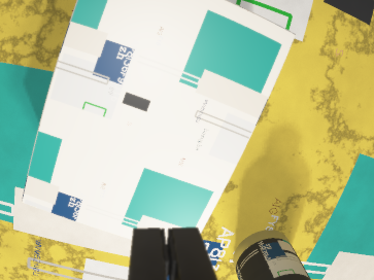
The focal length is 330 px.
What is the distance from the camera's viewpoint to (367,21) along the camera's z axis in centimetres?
27.1

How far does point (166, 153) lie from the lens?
200 mm

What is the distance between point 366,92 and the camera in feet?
0.965

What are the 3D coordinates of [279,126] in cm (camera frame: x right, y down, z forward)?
(8.5, -1.3, 29.5)

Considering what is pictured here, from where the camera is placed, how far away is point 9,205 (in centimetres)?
29.2

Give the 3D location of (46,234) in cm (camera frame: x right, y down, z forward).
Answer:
(-14.2, 9.7, 30.7)

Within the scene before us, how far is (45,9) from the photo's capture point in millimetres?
240

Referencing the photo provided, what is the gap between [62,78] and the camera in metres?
0.179

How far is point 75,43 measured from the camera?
0.568ft

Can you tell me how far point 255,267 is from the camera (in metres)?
0.290

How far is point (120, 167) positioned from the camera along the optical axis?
20.0 cm

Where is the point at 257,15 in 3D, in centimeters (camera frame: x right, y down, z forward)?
(4.2, -7.1, 17.9)
